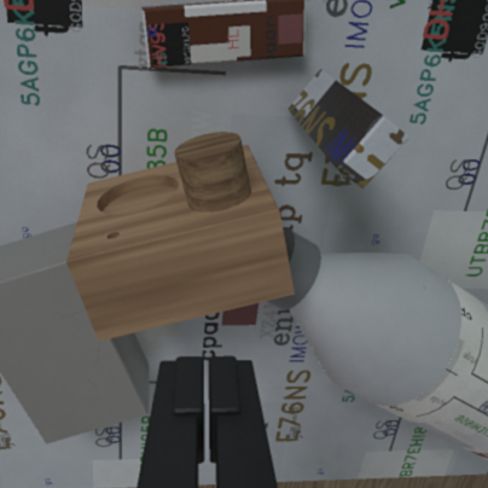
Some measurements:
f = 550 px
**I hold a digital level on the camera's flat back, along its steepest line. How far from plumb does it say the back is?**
60°

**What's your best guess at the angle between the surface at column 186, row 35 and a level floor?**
0°

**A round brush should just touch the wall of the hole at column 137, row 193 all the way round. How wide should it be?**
3cm

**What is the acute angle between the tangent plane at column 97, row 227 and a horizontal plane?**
90°

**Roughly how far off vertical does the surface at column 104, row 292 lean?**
90°

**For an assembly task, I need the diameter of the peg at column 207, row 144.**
2cm

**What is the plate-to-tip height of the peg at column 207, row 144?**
2cm

